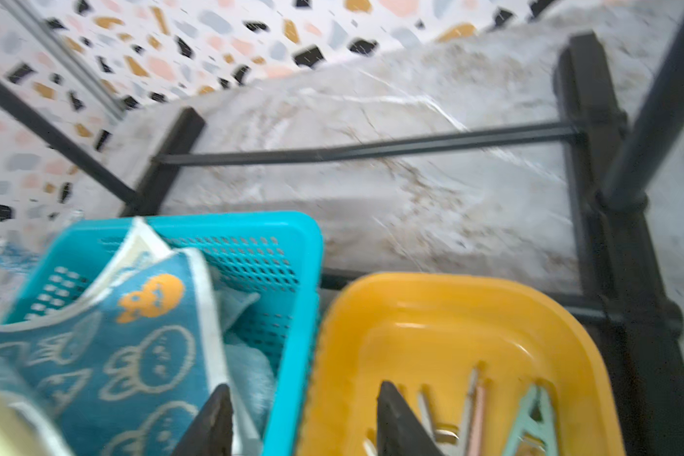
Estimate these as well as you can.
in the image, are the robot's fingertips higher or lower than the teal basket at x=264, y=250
The robot's fingertips are lower in the image.
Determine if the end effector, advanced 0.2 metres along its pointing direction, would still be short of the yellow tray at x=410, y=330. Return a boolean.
False
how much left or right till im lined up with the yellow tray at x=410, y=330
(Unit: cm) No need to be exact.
Just about 9 centimetres to the right.
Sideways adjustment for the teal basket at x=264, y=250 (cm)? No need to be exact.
From here, 4 centimetres to the left.
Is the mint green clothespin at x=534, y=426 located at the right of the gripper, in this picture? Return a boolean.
True
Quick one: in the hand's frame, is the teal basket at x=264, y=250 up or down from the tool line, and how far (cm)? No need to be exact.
It's 7 centimetres down in the gripper's frame.
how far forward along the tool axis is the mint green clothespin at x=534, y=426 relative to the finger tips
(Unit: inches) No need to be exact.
Still 3 inches.
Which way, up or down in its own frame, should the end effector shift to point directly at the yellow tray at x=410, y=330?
Shift down.
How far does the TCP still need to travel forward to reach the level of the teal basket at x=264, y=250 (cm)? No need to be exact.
The teal basket at x=264, y=250: 19 centimetres.
